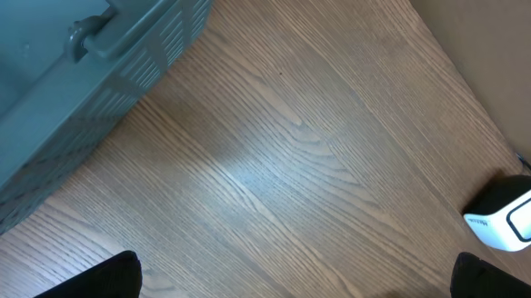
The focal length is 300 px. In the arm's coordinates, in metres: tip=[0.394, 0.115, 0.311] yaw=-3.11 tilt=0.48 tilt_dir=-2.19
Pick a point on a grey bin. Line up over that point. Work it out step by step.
Grey bin: pixel (59, 116)
Spot straight below the gripper: (221, 169)
Gap right in the picture ≈ -0.100 m
Gap up in the picture ≈ 0.053 m
Picture right, in the arm's axes = (cos(yaw), sin(yaw)) = (cos(-3.11), sin(-3.11)) = (-1.000, -0.032)
Picture up, in the arm's axes = (-sin(yaw), cos(yaw)) = (0.032, -1.000)
Move = gap right * picture right + gap up * picture up = -0.100 * (-1.000, -0.032) + 0.053 * (0.032, -1.000) = (0.102, -0.050) m
Goal = tip + move = (0.394, 0.115) + (0.102, -0.050) = (0.496, 0.065) m
Length of the move = sqrt(0.102^2 + (-0.050)^2) = 0.114 m
Lined up to begin with (within 0.02 m)? 0.114 >= 0.02, so no
